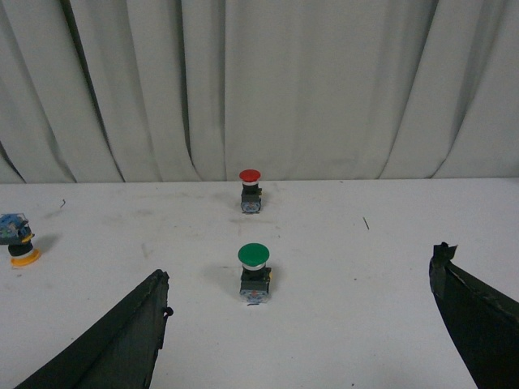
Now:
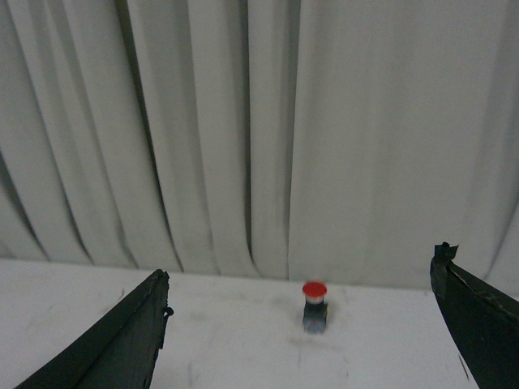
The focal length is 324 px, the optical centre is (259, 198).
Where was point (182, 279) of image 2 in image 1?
[125, 187]
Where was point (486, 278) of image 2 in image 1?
[385, 163]
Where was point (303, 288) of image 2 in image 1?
[240, 175]
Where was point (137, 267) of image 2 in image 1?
[75, 180]
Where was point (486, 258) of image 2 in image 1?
[385, 146]
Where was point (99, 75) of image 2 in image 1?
out of view
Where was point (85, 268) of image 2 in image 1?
[16, 187]
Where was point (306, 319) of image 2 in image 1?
[243, 202]
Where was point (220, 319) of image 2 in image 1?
[167, 212]
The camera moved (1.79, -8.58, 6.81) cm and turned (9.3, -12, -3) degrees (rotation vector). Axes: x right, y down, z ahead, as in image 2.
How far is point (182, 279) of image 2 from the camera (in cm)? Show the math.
In image 1: (125, 187)
Lens distortion: small
With the camera's turn undone = (125, 187) rotated by (-9.3, 12, 3) degrees = (198, 234)
Disparity in y = 234 - 279 = -45 px
Pixels from centre = 234 - 198 = 36 px
Depth = (focal length * move down - pixels from centre * move ahead) / disparity = (324 * (-8.58) - 36 * 6.81) / (-45) = (-2779.92 - 245.16) / (-45) = -3025.08 / (-45) = 67.2 cm
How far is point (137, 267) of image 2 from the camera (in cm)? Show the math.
In image 1: (75, 180)
Lens distortion: small
With the camera's turn undone = (75, 180) rotated by (-9.3, 12, 3) degrees = (156, 225)
Disparity in y = 225 - 267 = -42 px
Pixels from centre = 225 - 198 = 27 px
Depth = (focal length * move down - pixels from centre * move ahead) / disparity = (324 * (-8.58) - 27 * 6.81) / (-42) = (-2779.92 - 183.87) / (-42) = -2963.79 / (-42) = 70.6 cm
